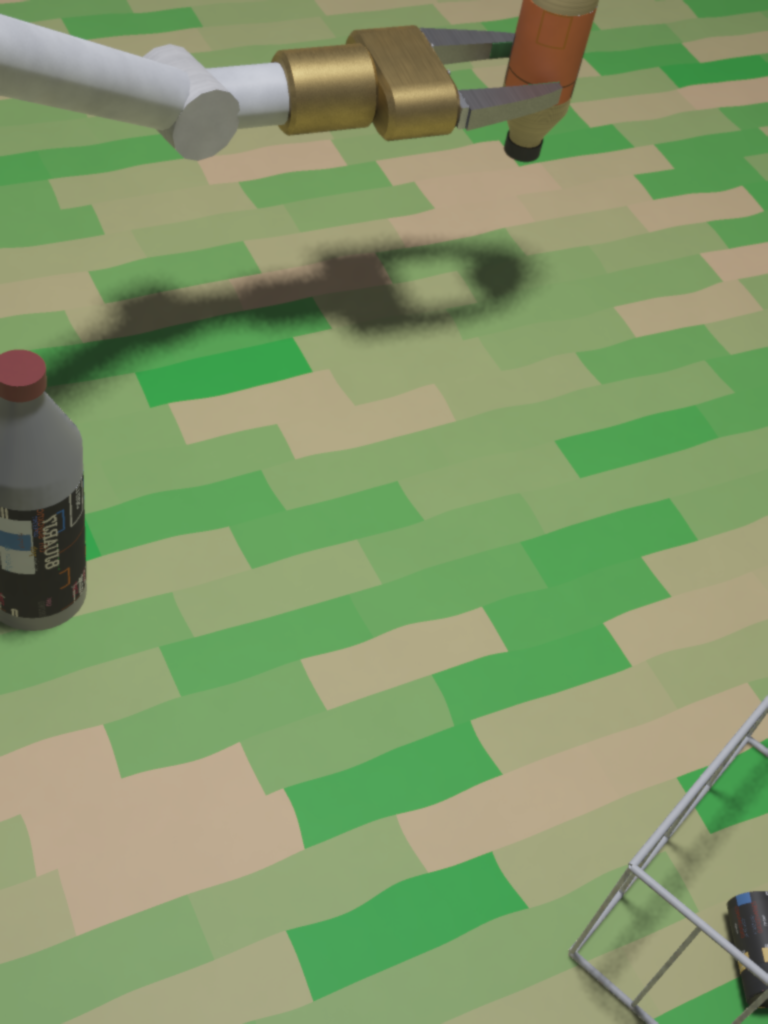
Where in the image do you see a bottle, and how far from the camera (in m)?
(546,60), 0.958 m

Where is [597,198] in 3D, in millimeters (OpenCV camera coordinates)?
(215, -316, 1309)

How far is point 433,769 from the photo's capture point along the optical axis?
86.2 cm

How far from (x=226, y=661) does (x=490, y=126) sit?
0.726 m

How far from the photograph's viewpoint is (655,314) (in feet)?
3.952

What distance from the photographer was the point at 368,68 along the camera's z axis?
919 millimetres

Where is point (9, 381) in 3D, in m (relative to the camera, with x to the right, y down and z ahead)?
(-0.211, -0.074, 0.733)

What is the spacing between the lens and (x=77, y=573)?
86.5cm

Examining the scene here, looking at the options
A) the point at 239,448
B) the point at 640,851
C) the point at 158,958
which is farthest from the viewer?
the point at 239,448

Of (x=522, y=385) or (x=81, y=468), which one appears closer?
(x=81, y=468)

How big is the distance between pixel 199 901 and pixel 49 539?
0.240m

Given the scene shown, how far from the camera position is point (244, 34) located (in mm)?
1401

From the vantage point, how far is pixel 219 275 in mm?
1144

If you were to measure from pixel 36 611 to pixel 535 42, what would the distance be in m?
0.541

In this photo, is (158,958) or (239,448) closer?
(158,958)

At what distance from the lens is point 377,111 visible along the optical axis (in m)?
0.937

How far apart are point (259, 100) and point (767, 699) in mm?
525

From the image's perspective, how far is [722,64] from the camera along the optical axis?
1.521 metres
